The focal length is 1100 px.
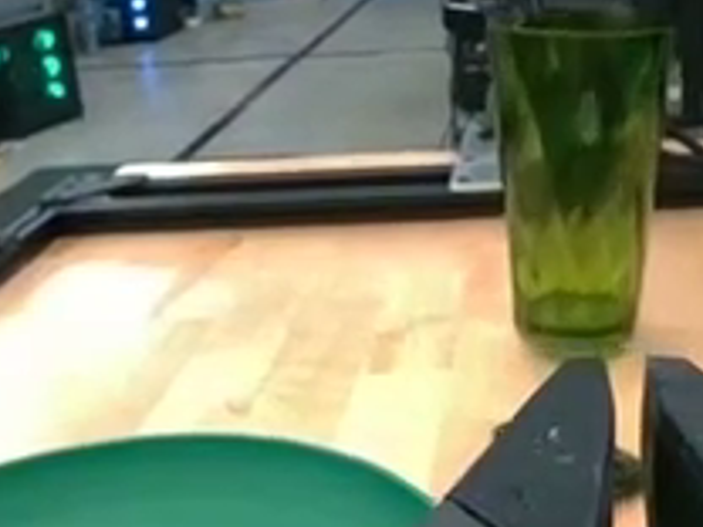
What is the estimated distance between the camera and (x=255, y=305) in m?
0.67

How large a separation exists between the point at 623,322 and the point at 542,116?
123 millimetres

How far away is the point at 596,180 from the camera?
1.686ft

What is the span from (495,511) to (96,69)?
5625 millimetres

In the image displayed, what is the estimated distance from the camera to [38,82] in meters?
4.96

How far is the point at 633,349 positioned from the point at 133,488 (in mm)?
257

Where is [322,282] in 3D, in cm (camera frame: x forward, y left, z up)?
(69.0, 1.5, -1.1)

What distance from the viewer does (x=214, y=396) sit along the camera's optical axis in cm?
56.7

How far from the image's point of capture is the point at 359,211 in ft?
2.57

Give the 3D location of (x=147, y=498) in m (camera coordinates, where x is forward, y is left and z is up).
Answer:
(0.439, 0.076, -0.090)

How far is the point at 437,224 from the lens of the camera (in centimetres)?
75.8

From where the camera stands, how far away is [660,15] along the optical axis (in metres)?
0.51

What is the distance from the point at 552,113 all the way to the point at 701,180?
0.28 m

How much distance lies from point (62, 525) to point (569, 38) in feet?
0.95

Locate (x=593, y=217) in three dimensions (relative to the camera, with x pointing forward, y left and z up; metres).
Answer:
(0.524, -0.119, 0.022)

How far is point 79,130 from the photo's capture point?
462.3 centimetres

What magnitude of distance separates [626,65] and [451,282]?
215mm

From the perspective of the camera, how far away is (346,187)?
82.2 centimetres
